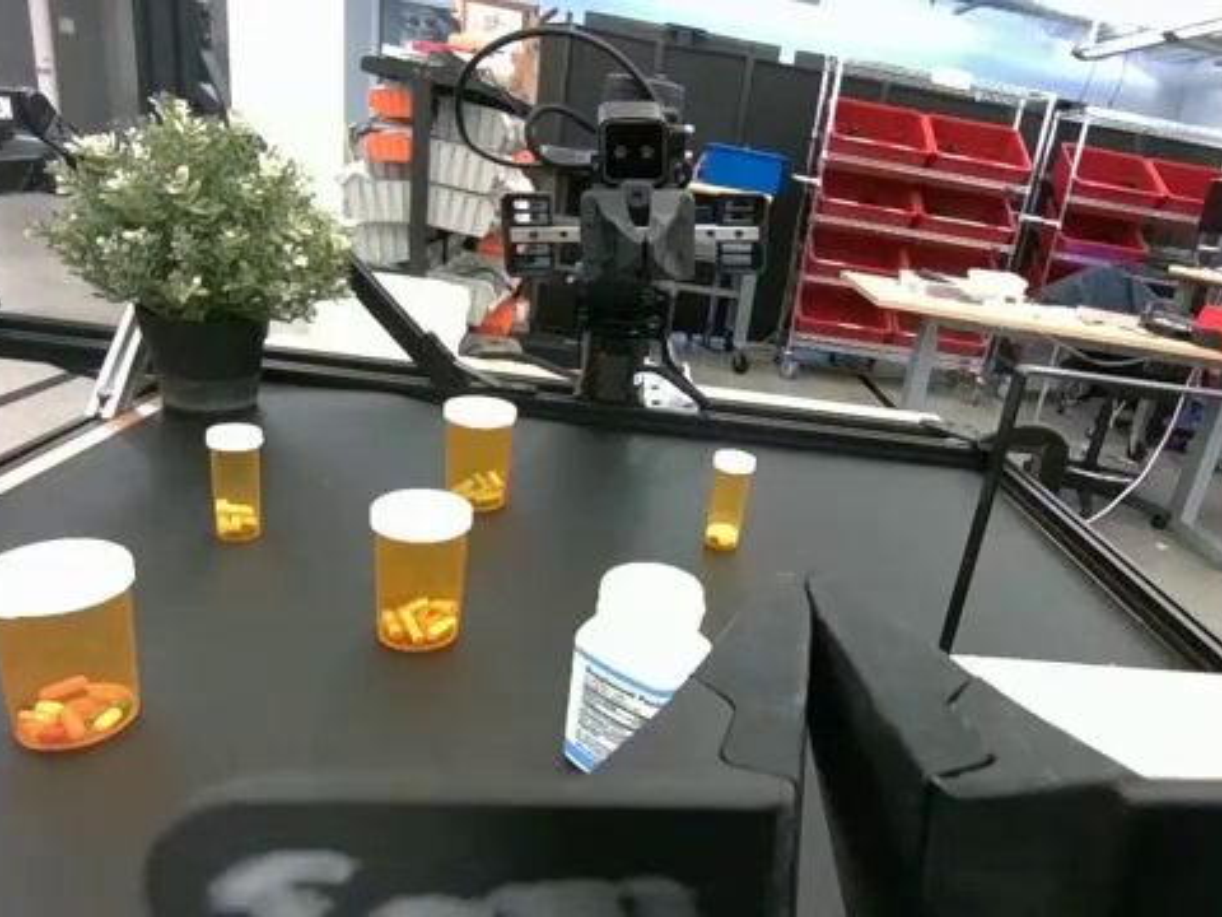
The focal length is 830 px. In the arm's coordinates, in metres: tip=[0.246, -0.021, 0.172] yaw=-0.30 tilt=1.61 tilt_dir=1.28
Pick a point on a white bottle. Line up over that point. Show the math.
White bottle: pixel (632, 666)
Going straight down, the gripper lands: below the picture
Error right in the picture: about -0.026 m
Error up in the picture: about 0.166 m
Picture right, in the arm's axes = (cos(yaw), sin(yaw)) = (cos(-0.30), sin(-0.30)) = (0.955, -0.296)
Picture up, in the arm's axes = (-sin(yaw), cos(yaw)) = (0.296, 0.955)
Move = error right * picture right + error up * picture up = -0.026 * (0.955, -0.296) + 0.166 * (0.296, 0.955) = (0.024, 0.166) m
New position = tip + move = (0.246, -0.021) + (0.024, 0.166) = (0.270, 0.145) m
Length of the move = sqrt(0.024^2 + 0.166^2) = 0.168 m
Lined up before moving (within 0.02 m)? 0.168 >= 0.02, so no
